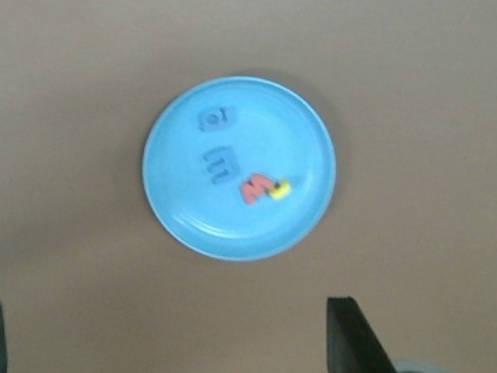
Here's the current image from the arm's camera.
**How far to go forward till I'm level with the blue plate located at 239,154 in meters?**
The gripper's remaining advance to be level with the blue plate located at 239,154 is 0.418 m.

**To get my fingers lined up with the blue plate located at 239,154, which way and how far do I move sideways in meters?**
Relative to the jaws, the side-to-side position of the blue plate located at 239,154 is 0.053 m right.

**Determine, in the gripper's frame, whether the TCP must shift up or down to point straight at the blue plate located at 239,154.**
To aim directly at the blue plate located at 239,154, the end effector must shift, in its own frame, down.

